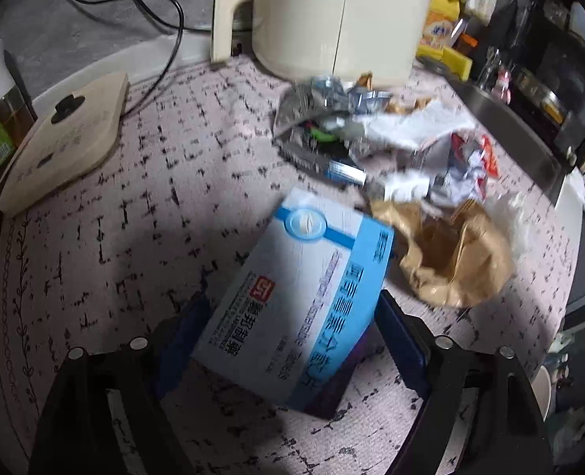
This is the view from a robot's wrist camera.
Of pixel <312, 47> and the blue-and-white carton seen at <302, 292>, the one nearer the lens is the blue-and-white carton seen at <302, 292>.
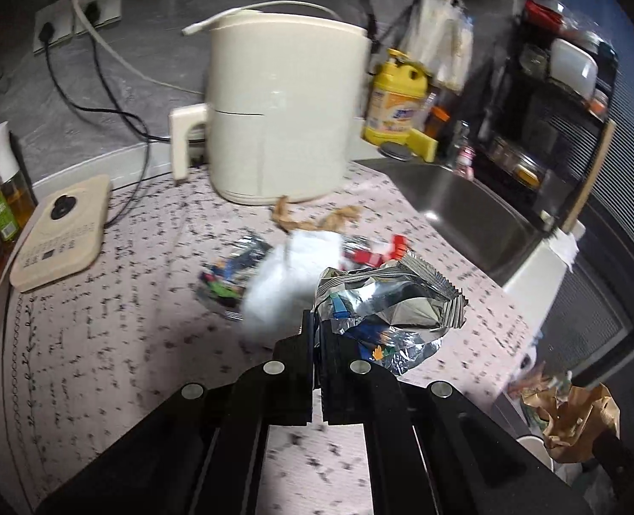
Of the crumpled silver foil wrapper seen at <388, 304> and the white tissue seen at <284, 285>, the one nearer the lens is the crumpled silver foil wrapper.
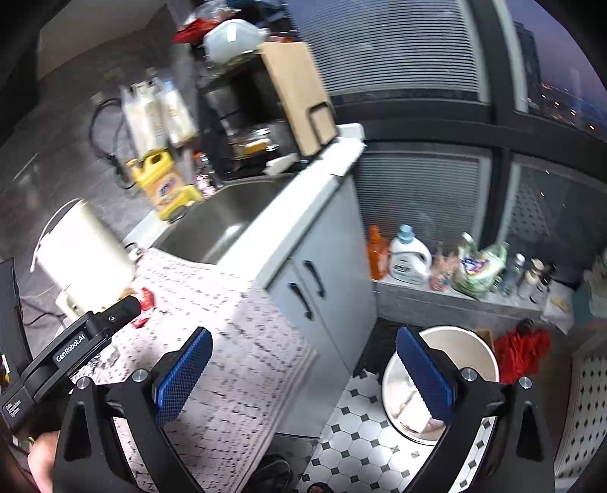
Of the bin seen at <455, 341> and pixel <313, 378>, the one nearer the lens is the bin seen at <455, 341>.
